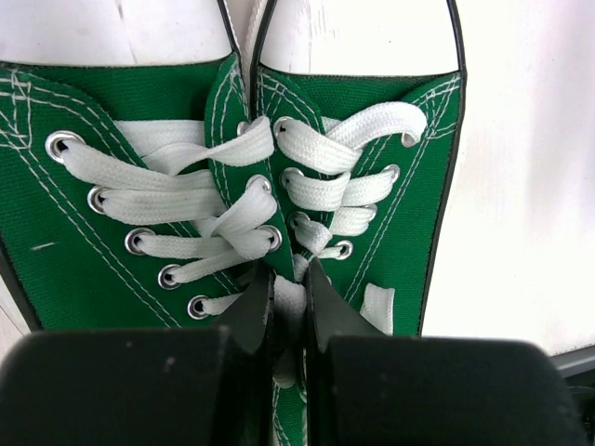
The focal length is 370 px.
Input: Which is nearest the camera out of the green shoes seen at (112, 129) and the surface at (237, 270)?
Output: Between the surface at (237, 270) and the green shoes seen at (112, 129), the nearer to the camera turns out to be the green shoes seen at (112, 129).
Input: The surface at (481, 111) and the surface at (338, 215): which of them is farther from the lens?
Output: As for the surface at (481, 111) and the surface at (338, 215), the farther away is the surface at (481, 111).
Input: What is the Euclidean distance between the surface at (258, 322) and the green shoes seen at (112, 129)? (Unit: cm)
Output: The segment joining the surface at (258, 322) and the green shoes seen at (112, 129) has a length of 7 centimeters.
